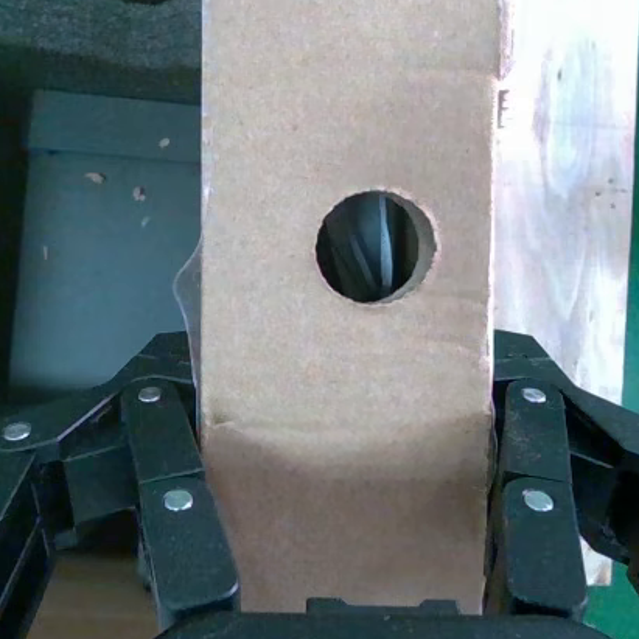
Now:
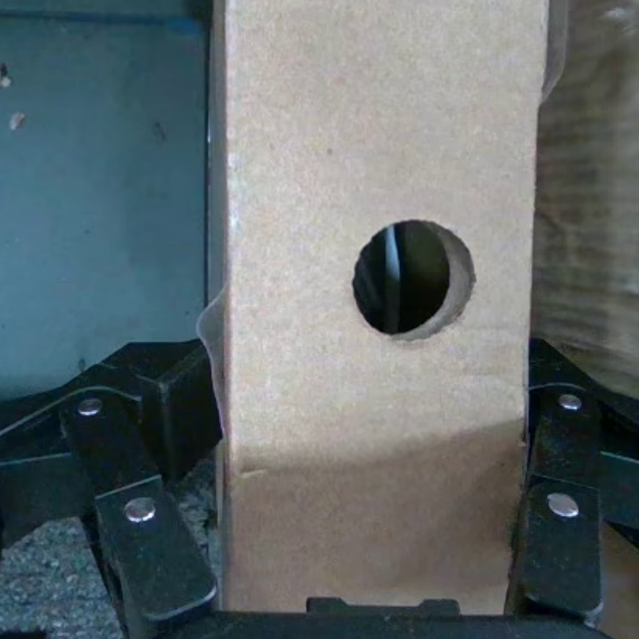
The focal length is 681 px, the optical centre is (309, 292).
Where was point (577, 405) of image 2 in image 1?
on the gripper
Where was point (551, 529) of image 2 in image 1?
on the gripper
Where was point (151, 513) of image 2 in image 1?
on the gripper
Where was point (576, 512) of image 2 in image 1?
on the gripper
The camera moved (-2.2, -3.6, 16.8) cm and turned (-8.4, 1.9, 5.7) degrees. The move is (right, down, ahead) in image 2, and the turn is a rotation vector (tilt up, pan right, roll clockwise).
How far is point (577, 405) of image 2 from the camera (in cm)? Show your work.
Same point in image 1: it moves with the camera, so can't triangulate
Depth by eye ≈ 11.6 cm
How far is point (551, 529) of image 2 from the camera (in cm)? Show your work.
Same point in image 1: it moves with the camera, so can't triangulate
Depth by eye ≈ 8.6 cm
